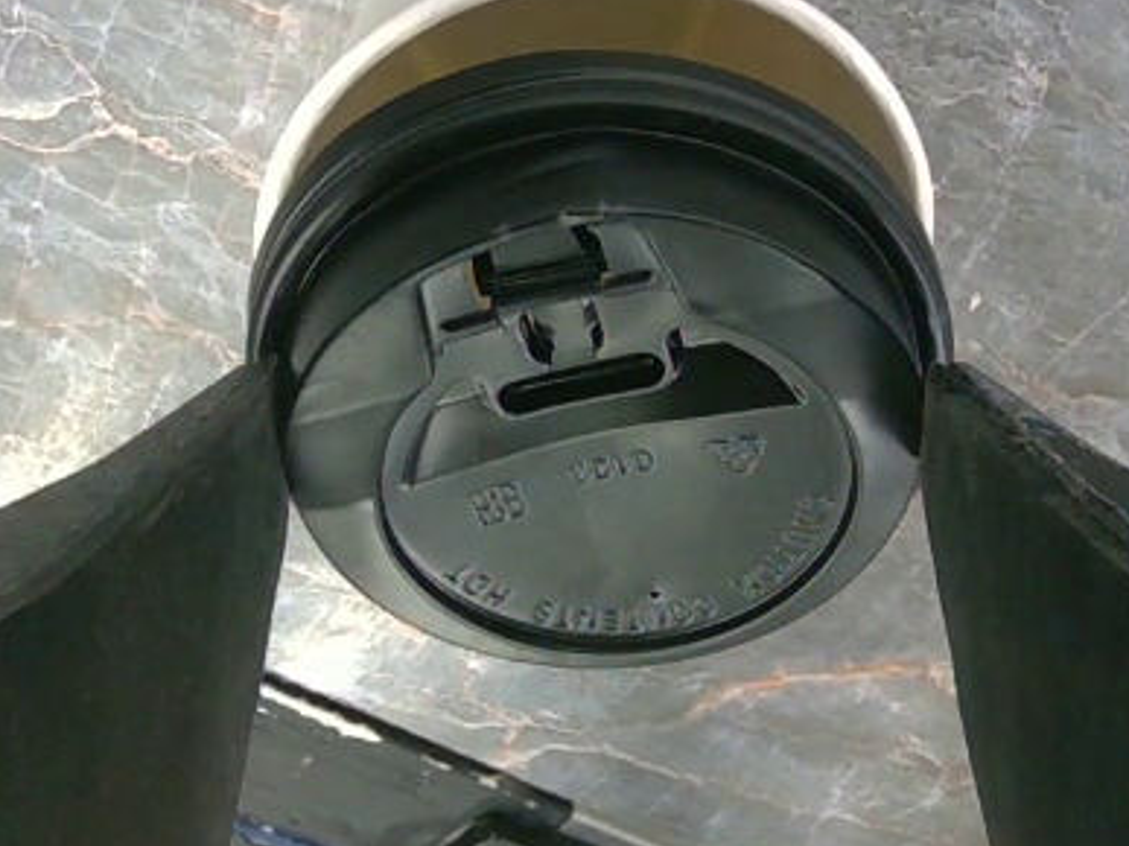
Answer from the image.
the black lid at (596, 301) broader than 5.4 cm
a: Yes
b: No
a: Yes
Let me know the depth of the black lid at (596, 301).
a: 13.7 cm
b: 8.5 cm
a: 13.7 cm
